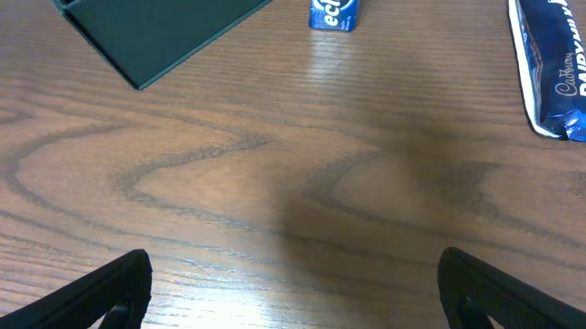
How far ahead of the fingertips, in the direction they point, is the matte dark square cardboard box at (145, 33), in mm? The forward distance from the fingertips along the tool axis to the matte dark square cardboard box at (145, 33) is 158 millimetres.
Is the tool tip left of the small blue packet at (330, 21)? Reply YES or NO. YES
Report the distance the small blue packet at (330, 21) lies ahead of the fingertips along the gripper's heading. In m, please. Projected onto the approach axis, the distance from the fingertips to the small blue packet at (330, 21) comes to 0.191 metres.
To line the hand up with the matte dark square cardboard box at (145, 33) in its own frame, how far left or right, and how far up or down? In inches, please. The in-plane displacement from the gripper axis to the matte dark square cardboard box at (145, 33) amounts to 4.1 inches left and 2.7 inches up.
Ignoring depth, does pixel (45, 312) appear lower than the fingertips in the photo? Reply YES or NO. YES.
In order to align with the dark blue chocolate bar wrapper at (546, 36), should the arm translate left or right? From the hand's current position, the dark blue chocolate bar wrapper at (546, 36) is to the right.
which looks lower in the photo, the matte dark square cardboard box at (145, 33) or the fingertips In the photo, the fingertips appear lower than the matte dark square cardboard box at (145, 33).
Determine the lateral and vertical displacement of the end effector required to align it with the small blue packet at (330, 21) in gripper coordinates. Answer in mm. The in-plane displacement from the gripper axis to the small blue packet at (330, 21) amounts to 31 millimetres right and 76 millimetres up.
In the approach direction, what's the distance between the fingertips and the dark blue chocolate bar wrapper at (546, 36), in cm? The approach depth from the fingertips to the dark blue chocolate bar wrapper at (546, 36) is about 16.1 centimetres.
